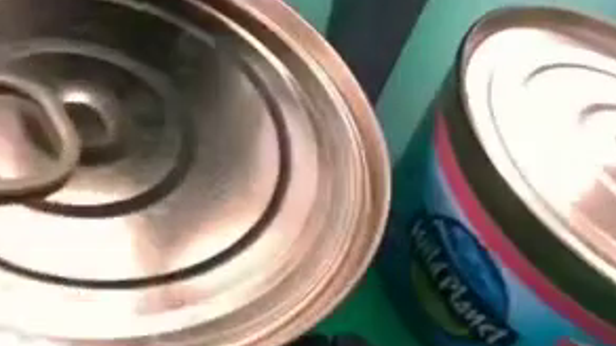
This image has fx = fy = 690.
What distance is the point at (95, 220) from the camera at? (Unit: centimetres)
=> 8.6 cm
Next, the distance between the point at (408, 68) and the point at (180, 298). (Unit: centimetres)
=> 14.5 cm
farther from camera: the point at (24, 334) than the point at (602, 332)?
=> nope
